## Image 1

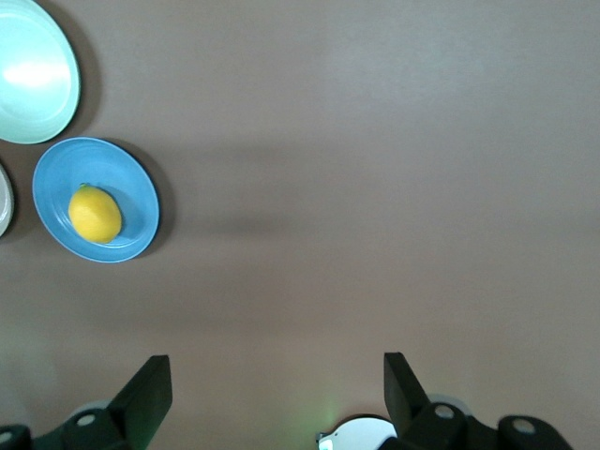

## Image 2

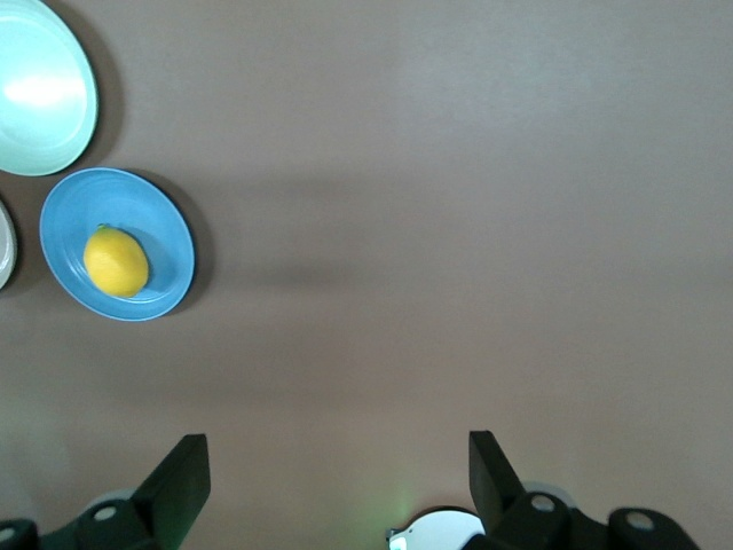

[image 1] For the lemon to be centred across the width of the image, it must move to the right.
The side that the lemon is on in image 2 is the left.
